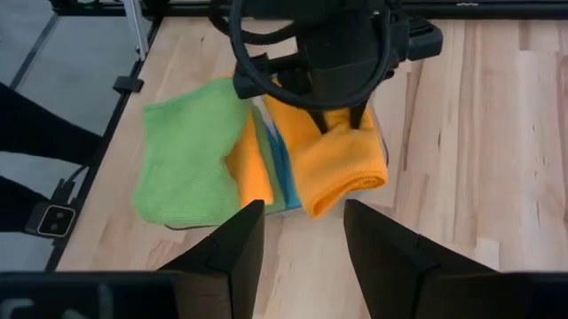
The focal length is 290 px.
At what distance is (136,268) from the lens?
1.349 ft

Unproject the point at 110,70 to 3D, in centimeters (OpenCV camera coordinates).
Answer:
(-102.2, -54.5, 170.8)

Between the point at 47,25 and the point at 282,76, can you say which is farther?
the point at 47,25

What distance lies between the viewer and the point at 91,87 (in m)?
1.705

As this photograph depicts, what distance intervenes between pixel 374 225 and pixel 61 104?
2.103 m

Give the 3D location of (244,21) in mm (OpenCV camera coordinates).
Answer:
(-69, -259, 531)

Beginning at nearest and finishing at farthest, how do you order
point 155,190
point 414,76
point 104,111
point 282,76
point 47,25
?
point 282,76
point 155,190
point 414,76
point 104,111
point 47,25

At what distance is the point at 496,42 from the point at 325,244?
15.20 inches

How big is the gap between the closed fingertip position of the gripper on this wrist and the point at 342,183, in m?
0.175

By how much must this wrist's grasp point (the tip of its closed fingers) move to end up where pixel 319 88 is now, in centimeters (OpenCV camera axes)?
(1.8, -7.4, 10.8)

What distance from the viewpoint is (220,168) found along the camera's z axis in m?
0.286

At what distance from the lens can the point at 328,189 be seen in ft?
0.916

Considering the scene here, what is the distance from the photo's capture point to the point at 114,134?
504mm

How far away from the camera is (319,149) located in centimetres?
30.1

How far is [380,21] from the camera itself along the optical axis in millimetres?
205

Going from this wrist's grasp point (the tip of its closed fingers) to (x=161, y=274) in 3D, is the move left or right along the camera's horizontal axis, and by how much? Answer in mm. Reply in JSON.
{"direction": "left", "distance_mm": 25}

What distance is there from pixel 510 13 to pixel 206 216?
20.27 inches

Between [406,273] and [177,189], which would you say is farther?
[177,189]

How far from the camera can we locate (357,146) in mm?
286

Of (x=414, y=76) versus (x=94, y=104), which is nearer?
(x=414, y=76)

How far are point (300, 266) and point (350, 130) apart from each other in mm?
186

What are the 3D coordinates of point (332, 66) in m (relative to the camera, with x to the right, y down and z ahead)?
(0.035, -0.066, 0.201)

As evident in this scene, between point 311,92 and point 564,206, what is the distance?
0.330 meters

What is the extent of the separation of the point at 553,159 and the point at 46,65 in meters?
2.443

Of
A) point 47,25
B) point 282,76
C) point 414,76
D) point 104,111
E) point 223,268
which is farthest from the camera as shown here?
point 47,25

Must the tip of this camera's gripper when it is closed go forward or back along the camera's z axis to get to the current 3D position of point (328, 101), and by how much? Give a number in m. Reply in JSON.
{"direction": "forward", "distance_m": 0.111}

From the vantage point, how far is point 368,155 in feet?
0.912
